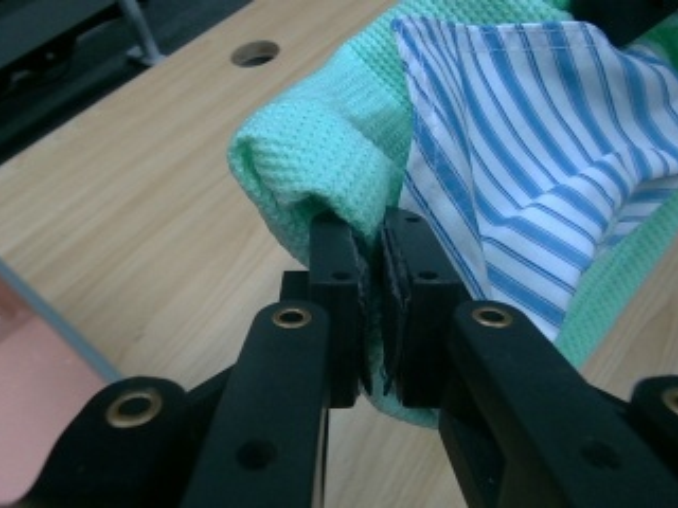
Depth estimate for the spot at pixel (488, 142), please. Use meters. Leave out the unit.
0.123

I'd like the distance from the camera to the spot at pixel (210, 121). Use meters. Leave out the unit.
0.396

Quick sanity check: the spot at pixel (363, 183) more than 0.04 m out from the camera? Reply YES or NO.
YES

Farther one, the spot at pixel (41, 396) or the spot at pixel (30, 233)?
spot at pixel (30, 233)

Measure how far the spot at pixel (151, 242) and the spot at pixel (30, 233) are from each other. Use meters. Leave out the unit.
0.101

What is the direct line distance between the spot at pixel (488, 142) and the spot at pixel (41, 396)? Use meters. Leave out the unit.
0.266

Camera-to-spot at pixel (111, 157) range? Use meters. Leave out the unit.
0.383

